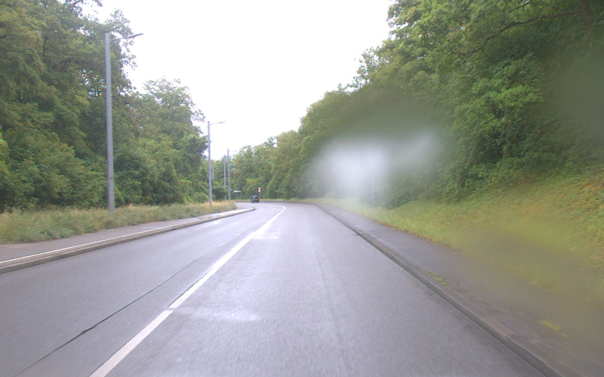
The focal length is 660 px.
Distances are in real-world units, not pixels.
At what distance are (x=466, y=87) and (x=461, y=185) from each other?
3.96 metres

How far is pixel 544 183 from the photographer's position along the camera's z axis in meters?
22.4

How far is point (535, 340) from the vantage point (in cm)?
619

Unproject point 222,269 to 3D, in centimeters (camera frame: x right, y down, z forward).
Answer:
(-159, 154, 1313)

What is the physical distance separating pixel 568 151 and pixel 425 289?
1458 cm

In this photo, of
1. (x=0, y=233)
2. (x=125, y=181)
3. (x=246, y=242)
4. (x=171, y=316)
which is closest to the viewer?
(x=171, y=316)

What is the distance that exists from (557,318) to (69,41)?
41.2 metres

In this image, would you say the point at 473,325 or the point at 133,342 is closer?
the point at 133,342

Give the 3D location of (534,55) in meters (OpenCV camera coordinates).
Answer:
(9.47, -5.17, 26.52)

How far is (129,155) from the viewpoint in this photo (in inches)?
1792

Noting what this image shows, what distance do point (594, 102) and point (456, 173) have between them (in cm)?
826

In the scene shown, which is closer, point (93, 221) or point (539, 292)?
point (539, 292)

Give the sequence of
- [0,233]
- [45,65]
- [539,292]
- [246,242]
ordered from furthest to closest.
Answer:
[45,65] → [246,242] → [0,233] → [539,292]

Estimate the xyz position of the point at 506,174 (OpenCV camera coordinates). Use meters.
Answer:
(7.18, -0.46, 22.85)

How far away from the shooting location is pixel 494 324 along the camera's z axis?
23.2 feet

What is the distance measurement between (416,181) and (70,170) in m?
19.9

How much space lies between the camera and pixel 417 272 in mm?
11724

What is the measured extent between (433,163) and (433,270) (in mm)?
22680

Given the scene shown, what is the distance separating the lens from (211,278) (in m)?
11.8

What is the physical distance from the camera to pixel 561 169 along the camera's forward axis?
21.6 metres

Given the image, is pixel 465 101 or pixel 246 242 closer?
pixel 246 242

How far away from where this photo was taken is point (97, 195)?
38.8 metres

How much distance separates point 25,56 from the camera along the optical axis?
36.7 metres
